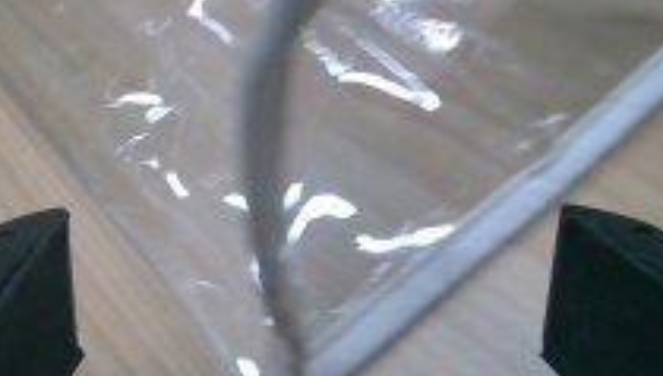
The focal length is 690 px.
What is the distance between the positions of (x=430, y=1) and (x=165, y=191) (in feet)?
0.372

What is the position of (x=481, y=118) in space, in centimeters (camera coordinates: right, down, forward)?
(4.2, -2.0, 20.4)

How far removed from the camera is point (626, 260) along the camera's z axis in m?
0.087

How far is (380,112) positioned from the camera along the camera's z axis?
0.665ft

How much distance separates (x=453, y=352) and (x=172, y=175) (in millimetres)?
85

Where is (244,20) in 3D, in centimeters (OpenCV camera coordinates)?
(-2.9, -5.5, 22.4)

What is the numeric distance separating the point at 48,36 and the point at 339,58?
0.308 feet

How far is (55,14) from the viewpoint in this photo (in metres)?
0.220

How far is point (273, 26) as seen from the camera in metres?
0.220

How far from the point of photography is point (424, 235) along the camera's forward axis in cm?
17.8

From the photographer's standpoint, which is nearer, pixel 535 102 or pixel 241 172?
pixel 241 172

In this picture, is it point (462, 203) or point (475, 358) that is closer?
point (475, 358)

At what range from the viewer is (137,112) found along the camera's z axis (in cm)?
19.6

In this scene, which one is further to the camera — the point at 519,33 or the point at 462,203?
the point at 519,33

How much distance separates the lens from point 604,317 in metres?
0.091

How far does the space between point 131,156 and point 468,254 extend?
9.4 centimetres

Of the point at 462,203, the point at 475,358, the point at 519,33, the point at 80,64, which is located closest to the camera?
the point at 475,358

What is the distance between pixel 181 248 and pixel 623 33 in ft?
0.518

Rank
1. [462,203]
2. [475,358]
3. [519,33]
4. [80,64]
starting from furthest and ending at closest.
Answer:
[519,33], [80,64], [462,203], [475,358]

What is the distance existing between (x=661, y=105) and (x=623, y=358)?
5.76 inches

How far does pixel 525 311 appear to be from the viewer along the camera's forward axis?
0.169m

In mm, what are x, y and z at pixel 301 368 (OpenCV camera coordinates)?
(-7, 40, 154)

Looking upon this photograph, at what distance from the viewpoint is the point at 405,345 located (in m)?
0.161
